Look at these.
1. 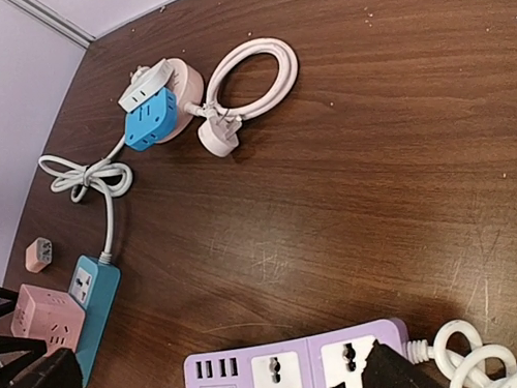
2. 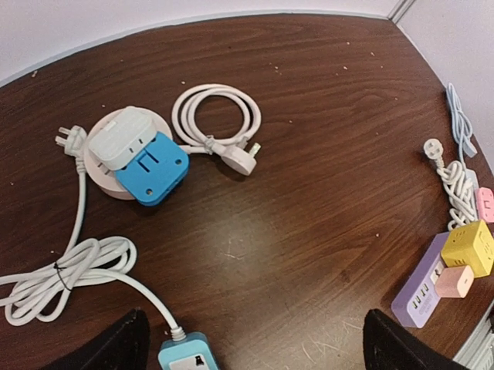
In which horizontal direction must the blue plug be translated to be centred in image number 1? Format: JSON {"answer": "right"}
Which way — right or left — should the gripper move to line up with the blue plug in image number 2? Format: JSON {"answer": "left"}
